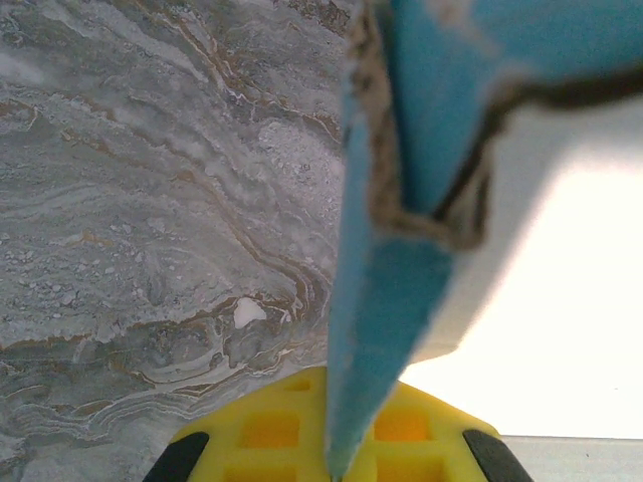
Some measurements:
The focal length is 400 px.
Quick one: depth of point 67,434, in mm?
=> The camera is 188 millimeters from point 67,434.
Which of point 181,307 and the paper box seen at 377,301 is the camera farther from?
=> That's point 181,307.
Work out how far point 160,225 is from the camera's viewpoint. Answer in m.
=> About 0.224 meters.
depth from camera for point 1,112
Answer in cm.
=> About 18.8 centimeters from the camera.
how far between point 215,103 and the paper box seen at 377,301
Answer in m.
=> 0.239 meters or so.
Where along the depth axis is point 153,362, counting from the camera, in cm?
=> The depth is 21.4 centimeters.
